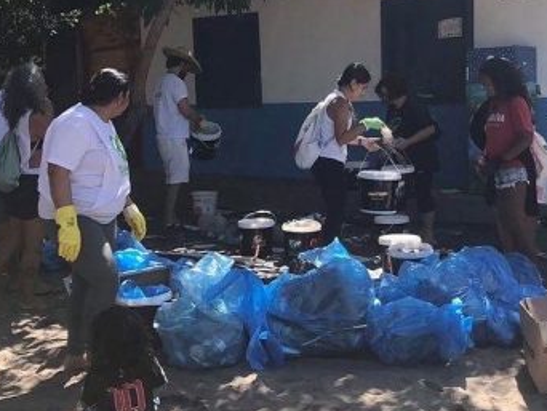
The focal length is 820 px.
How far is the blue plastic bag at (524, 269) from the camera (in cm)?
559.8
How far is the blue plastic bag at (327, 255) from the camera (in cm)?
551.4
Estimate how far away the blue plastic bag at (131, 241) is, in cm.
646.9
